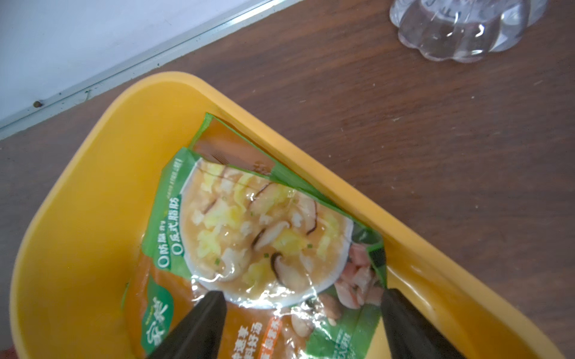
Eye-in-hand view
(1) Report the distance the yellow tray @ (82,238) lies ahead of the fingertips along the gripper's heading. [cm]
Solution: 3.5cm
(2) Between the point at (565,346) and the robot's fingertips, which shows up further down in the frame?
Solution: the point at (565,346)
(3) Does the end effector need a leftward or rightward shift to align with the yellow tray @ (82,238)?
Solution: left
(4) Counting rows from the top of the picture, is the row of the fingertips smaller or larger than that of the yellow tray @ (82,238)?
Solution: larger
